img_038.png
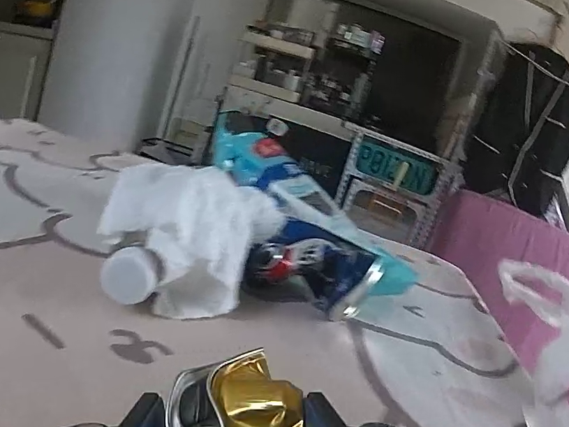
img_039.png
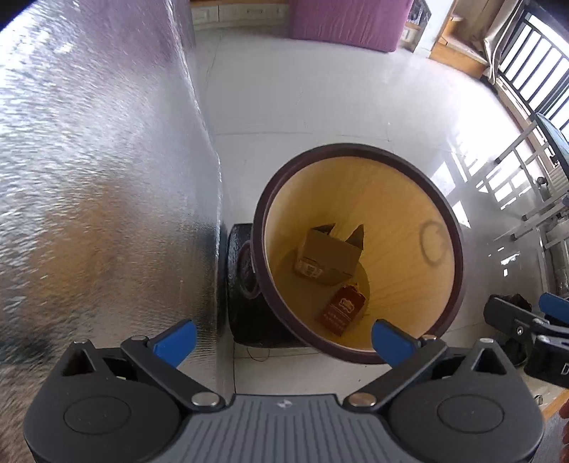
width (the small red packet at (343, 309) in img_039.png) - 5.4 centimetres
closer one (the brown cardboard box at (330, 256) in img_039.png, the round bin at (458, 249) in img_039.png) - the round bin
